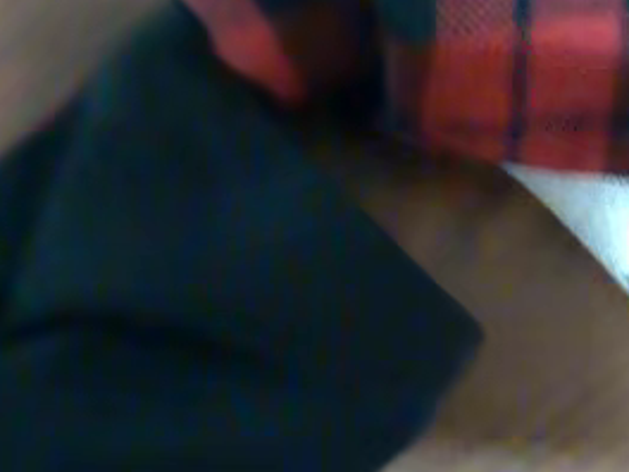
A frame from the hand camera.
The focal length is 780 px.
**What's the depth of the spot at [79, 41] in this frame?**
Roughly 14.9cm.

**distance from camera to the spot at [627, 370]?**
Roughly 13.3cm.

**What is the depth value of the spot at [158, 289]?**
Roughly 12.9cm.

